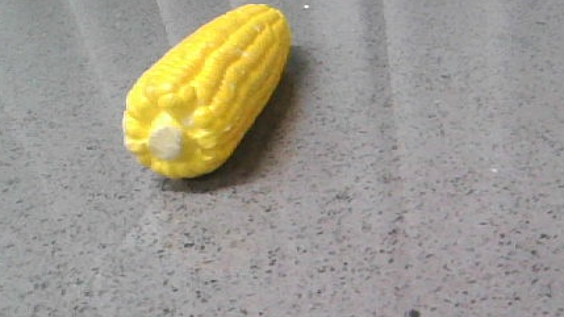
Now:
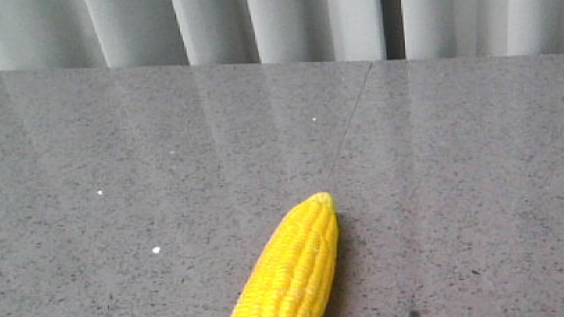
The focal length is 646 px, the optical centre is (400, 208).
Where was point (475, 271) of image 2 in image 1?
[445, 76]
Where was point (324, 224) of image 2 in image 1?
[271, 18]
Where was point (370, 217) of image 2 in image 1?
[329, 47]
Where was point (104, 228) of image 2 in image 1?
[30, 65]
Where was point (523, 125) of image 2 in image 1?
out of view
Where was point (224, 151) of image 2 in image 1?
[173, 12]
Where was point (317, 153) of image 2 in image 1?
hidden
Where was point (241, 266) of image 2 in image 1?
hidden
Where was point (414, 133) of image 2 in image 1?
out of view
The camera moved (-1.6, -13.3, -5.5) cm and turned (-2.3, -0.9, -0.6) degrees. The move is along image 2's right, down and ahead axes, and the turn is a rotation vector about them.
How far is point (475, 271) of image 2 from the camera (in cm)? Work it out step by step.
In image 1: (445, 76)
Lens distortion: small
With the camera's turn undone = (445, 76) rotated by (2.3, 0.9, 0.6) degrees = (457, 49)
Disparity in y = 49 - 271 = -222 px
Pixels from centre = 49 - 208 = -159 px
Depth = (focal length × move down - pixels from centre × move ahead) / disparity = (646 × (-13.3) - (-159) × (-5.5)) / (-222) = (-8591.8 - 874.5) / (-222) = -9466.3 / (-222) = 42.6 cm
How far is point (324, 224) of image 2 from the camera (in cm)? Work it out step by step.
In image 1: (271, 18)
Lens distortion: small
With the camera's turn undone = (271, 18) rotated by (2.3, 0.9, 0.6) degrees = (282, -11)
Disparity in y = -11 - 224 = -235 px
Pixels from centre = -11 - 208 = -219 px
Depth = (focal length × move down - pixels from centre × move ahead) / disparity = (646 × (-13.3) - (-219) × (-5.5)) / (-235) = (-8591.8 - 1204.5) / (-235) = -9796.3 / (-235) = 41.7 cm
